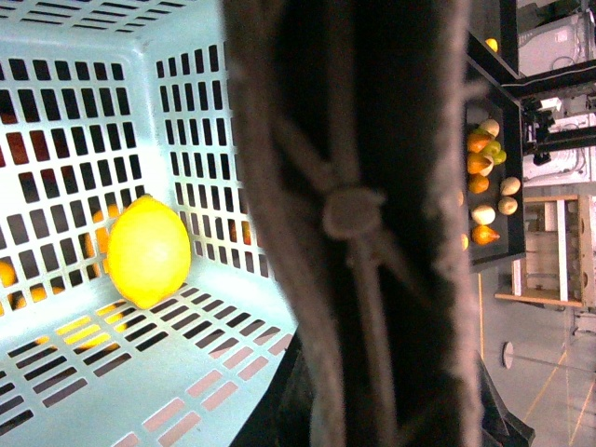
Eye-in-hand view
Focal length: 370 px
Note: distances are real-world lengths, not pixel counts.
From the spot at pixel (222, 422), how far is the spot at pixel (128, 261)?
Answer:
approx. 14.5 cm
What's the camera's distance to the spot at pixel (101, 195)?
Answer:
approx. 29.2 cm
Compute the norm of the vector from the spot at pixel (84, 257) to the spot at pixel (15, 80).
Answer:
approx. 13.1 cm
Not the pixel distance, the real one: how far is the spot at pixel (84, 385) from the spot at pixel (101, 195)?
Answer:
approx. 14.0 cm
Checking: how far is the spot at pixel (222, 422) from my camera right now?
Answer:
approx. 20.8 cm
Tell me the distance from the viewpoint to the spot at pixel (15, 80).
Answer:
approx. 24.2 cm
Which is at a greater distance from the camera, the spot at pixel (128, 261) or the spot at pixel (84, 385)?
Answer:
the spot at pixel (128, 261)
